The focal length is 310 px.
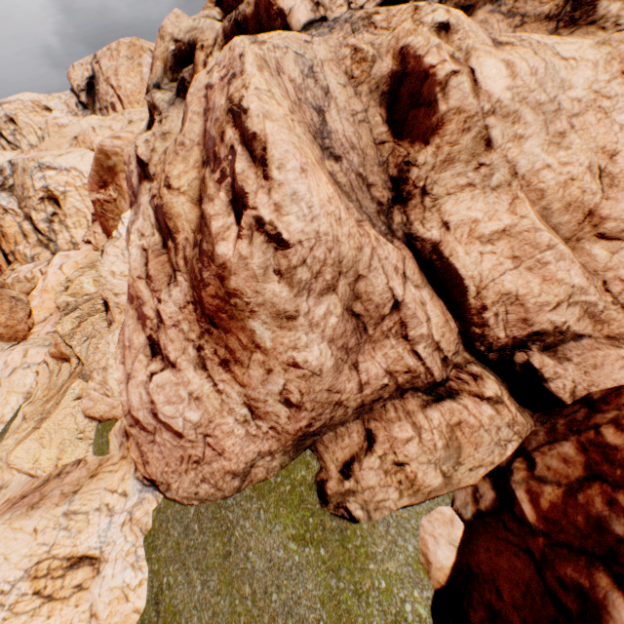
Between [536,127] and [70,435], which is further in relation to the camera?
[70,435]

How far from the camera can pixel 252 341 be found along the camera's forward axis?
4250 millimetres

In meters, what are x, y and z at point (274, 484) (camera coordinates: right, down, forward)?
(-0.62, 2.85, 5.17)

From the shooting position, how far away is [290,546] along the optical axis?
4.71 meters

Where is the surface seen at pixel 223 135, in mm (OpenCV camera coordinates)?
(-1116, -2238, 3945)

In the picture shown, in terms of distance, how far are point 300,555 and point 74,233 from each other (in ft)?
154

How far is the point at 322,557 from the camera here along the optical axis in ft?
14.7

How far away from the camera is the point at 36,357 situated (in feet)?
42.0

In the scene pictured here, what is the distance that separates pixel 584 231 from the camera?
427 centimetres

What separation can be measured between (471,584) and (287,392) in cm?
332

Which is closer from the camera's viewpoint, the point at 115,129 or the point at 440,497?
the point at 440,497

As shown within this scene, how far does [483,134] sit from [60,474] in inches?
443

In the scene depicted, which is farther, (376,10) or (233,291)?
(376,10)

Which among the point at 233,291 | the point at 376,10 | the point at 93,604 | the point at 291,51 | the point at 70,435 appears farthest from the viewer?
the point at 70,435

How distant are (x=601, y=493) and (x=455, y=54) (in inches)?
210

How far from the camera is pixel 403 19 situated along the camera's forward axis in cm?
421

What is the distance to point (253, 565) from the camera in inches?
190

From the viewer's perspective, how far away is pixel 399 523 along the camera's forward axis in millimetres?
4500

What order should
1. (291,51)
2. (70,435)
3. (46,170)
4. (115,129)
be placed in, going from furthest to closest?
(115,129), (46,170), (70,435), (291,51)

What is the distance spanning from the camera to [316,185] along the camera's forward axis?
3.58 metres

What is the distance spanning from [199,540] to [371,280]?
213 inches

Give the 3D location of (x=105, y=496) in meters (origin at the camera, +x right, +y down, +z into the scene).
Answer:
(-4.30, 3.85, 6.51)

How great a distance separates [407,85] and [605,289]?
3.91m
